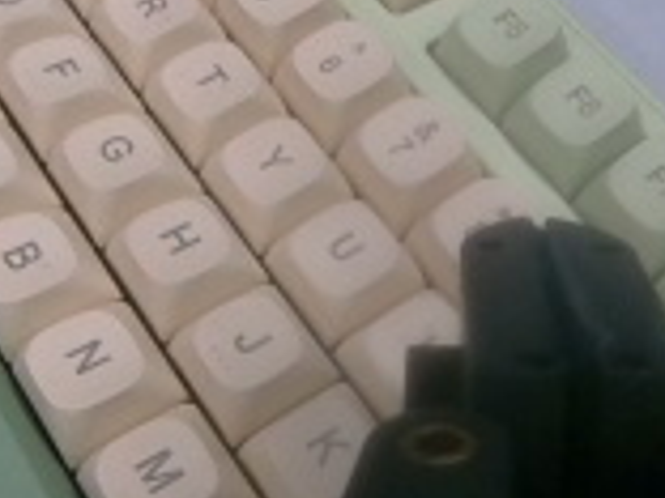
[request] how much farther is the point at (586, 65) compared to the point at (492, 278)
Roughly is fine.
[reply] Approximately 6 centimetres.
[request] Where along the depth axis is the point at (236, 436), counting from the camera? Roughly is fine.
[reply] Roughly 12 centimetres from the viewpoint.
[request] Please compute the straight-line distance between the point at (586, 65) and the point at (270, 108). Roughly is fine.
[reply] I'd say 5 centimetres.
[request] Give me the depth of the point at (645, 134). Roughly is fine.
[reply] About 14 centimetres.
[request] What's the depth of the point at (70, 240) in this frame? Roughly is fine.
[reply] The depth is 14 centimetres.
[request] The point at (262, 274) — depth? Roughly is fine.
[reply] I'd say 14 centimetres.
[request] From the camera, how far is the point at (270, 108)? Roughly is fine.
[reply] It's about 15 centimetres away.
